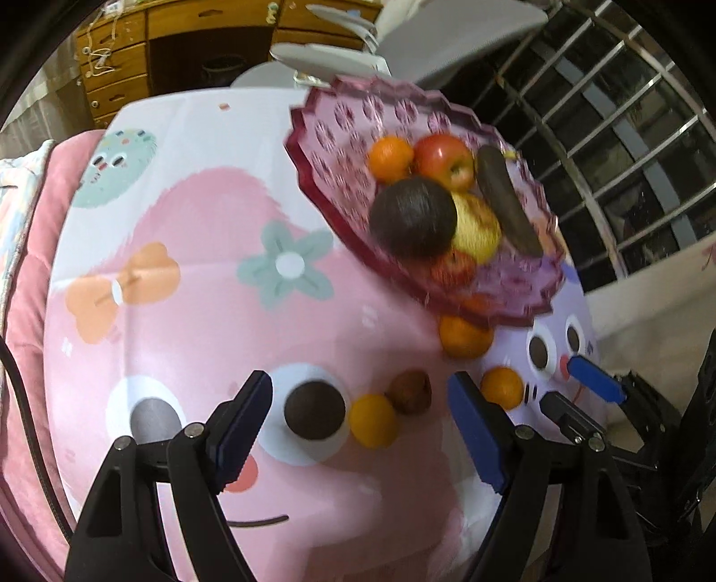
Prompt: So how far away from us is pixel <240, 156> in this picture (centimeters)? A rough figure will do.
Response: 21

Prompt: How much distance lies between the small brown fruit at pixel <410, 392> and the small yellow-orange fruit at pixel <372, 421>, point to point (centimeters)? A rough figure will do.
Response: 3

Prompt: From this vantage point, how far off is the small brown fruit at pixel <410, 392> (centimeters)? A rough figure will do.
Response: 17

